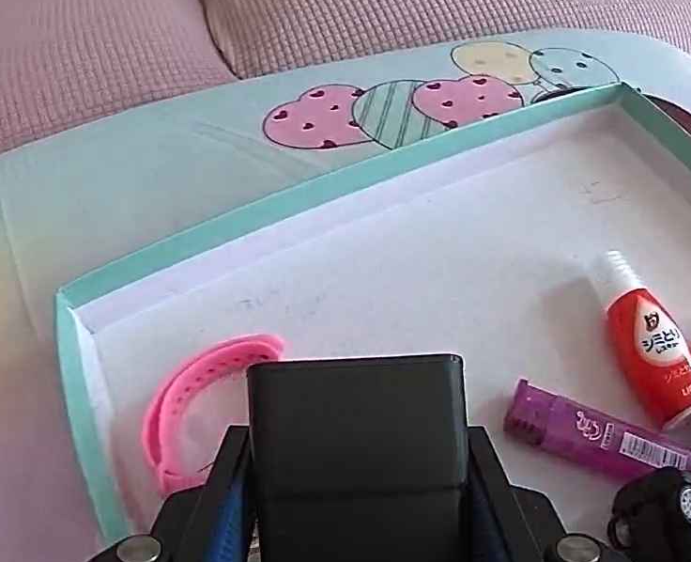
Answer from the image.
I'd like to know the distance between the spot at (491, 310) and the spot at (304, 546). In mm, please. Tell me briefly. Estimated: 144 mm.
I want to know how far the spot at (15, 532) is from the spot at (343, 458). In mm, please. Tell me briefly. About 152 mm.
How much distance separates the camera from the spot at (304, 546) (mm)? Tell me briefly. 96 mm or so.
